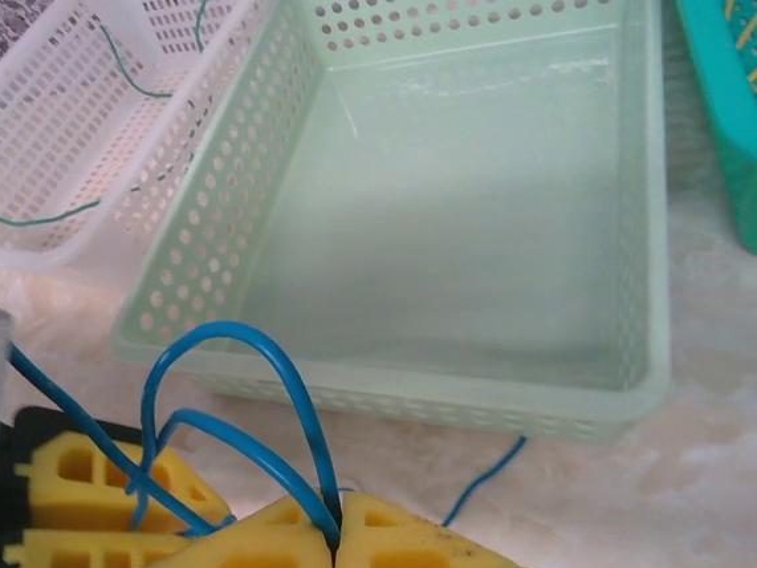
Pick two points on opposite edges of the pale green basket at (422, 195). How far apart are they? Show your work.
Physical size: about 25.0 cm
Edge pixels: (167, 220), (664, 220)
Size in pixels = 664 - 167 = 497 px
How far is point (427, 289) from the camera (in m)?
0.316
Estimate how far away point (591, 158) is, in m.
0.318
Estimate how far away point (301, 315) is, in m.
0.340
